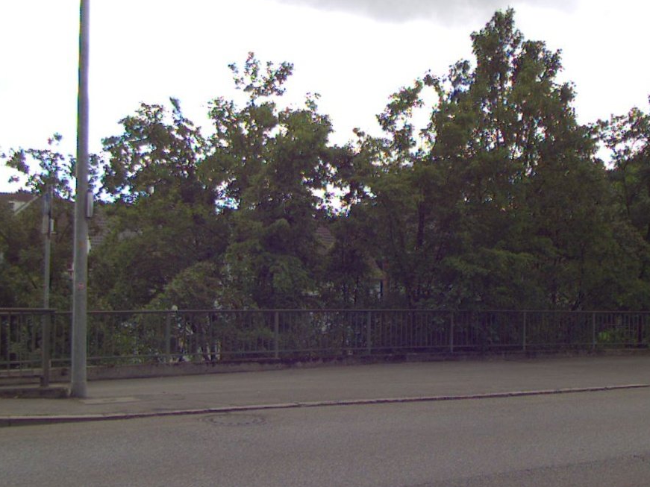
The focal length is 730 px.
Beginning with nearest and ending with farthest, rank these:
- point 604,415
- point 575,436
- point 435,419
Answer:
point 575,436 < point 435,419 < point 604,415

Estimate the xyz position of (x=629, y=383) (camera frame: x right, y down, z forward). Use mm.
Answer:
(5026, 2234, 12103)

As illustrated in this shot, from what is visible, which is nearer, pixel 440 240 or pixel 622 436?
pixel 622 436

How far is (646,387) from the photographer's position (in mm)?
11617

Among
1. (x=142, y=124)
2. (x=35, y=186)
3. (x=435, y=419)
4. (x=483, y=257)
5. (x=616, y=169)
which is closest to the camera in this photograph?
(x=435, y=419)

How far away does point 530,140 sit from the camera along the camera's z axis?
20984 mm

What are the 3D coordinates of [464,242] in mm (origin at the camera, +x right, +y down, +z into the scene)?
(3587, 1, 18942)

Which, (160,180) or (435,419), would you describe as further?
(160,180)

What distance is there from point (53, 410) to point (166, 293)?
774cm

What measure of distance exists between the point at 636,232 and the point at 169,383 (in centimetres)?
1651

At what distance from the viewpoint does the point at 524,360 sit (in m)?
16.6

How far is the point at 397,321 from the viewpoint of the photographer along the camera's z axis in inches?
745

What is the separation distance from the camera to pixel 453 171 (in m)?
20.3

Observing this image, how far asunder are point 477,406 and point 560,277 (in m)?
16.6

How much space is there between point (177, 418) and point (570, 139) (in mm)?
15741

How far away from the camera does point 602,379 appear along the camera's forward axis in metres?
12.3

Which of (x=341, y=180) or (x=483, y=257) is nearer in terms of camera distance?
(x=483, y=257)

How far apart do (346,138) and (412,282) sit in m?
5.98

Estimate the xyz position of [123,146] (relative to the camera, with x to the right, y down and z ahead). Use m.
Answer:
(-6.04, -2.77, 22.12)

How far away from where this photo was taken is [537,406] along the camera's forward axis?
31.6 ft

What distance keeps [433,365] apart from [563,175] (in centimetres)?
1272

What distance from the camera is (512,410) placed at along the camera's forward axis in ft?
30.1

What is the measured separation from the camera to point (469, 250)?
60.8 ft
